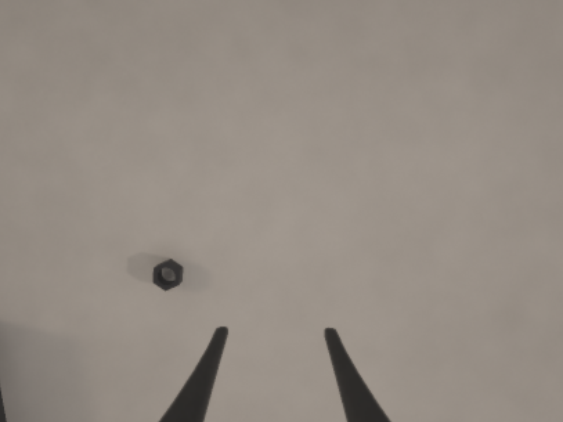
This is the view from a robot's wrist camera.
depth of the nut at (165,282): 6.7 in
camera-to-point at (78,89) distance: 6.4 in
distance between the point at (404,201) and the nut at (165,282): 4.9 in
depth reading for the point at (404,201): 6.9 in
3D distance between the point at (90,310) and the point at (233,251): 3.1 in
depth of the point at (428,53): 6.6 in
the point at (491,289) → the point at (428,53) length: 4.7 in
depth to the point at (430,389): 7.3 in
